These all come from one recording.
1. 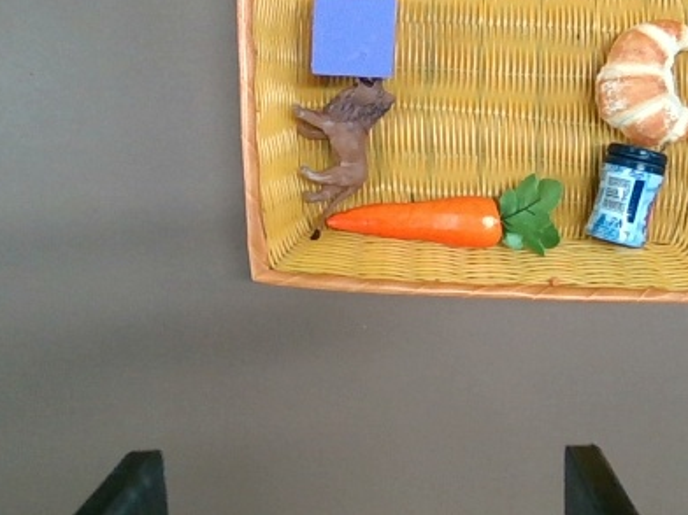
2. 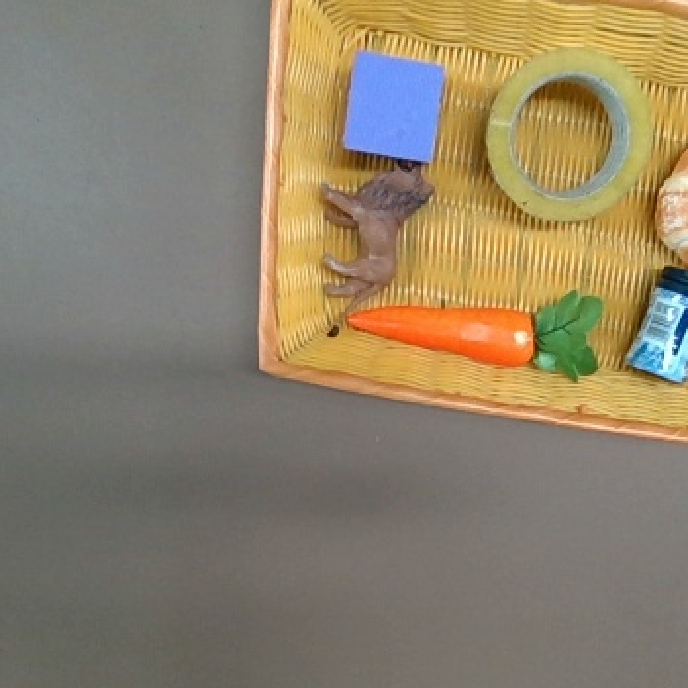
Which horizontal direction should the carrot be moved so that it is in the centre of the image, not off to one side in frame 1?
left
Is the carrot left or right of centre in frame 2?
right
